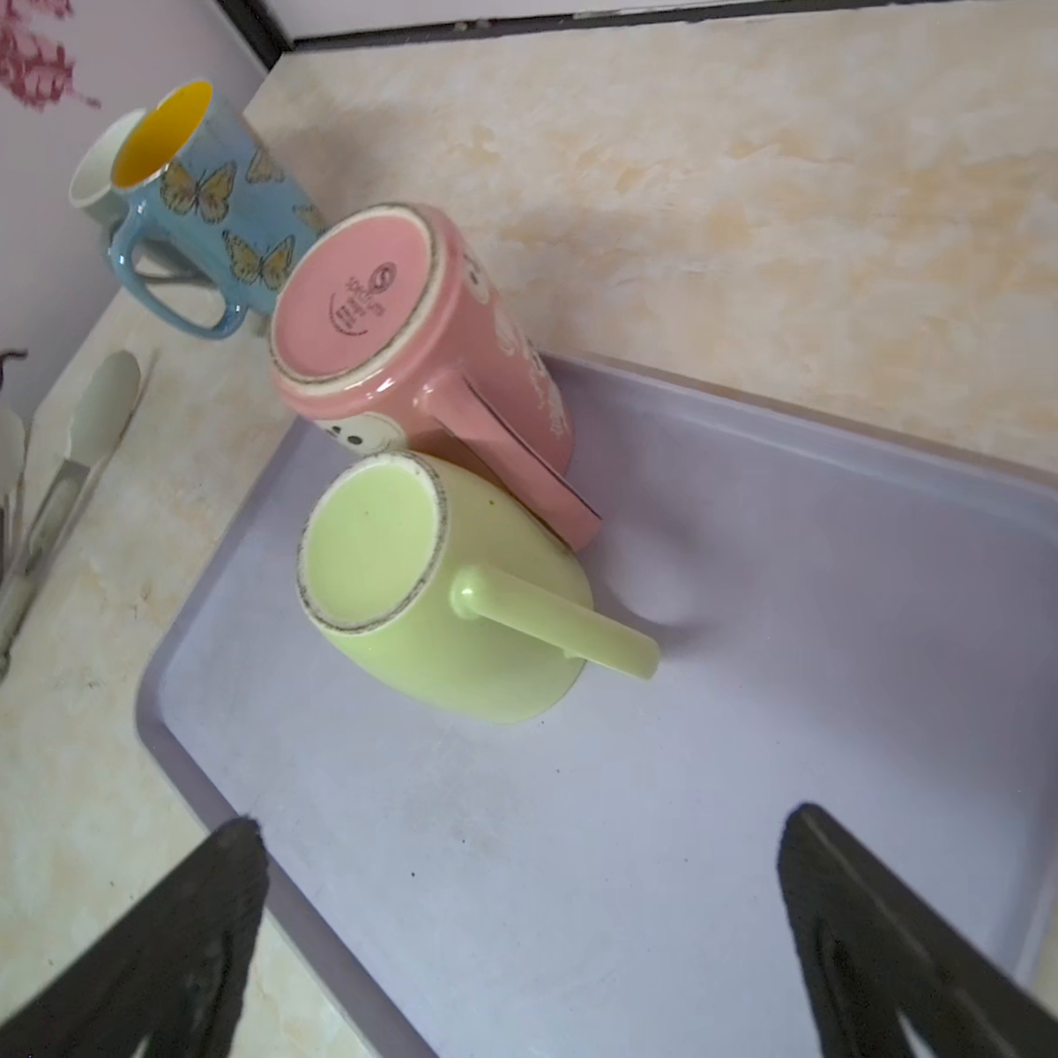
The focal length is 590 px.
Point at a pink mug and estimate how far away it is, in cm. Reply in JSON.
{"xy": [406, 361], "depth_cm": 19.6}
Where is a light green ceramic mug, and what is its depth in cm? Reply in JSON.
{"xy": [442, 585], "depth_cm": 17.6}
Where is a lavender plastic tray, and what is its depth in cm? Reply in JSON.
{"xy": [524, 894], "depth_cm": 22.5}
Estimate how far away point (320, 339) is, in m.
0.212
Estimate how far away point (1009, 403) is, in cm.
22.2
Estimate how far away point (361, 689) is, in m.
0.288
